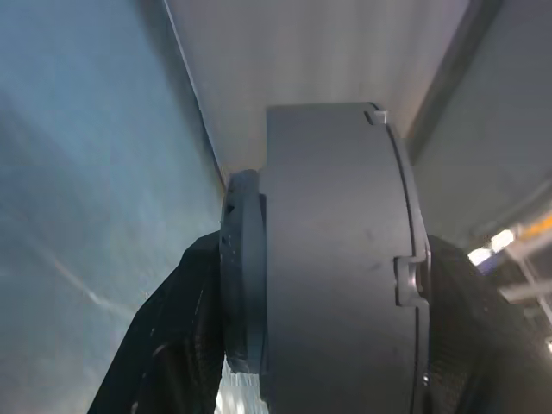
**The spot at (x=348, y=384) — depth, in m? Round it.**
The spot at (x=348, y=384) sits about 0.07 metres away.

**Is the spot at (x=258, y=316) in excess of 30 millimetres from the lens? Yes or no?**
yes

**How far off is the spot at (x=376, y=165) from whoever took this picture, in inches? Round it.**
Its depth is about 3 inches.

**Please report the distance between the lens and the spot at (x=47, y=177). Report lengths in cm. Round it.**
The depth is 13 centimetres.

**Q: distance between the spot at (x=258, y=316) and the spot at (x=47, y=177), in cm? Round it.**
approx 11 centimetres

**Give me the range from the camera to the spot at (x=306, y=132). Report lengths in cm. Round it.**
I'd say 8 centimetres.

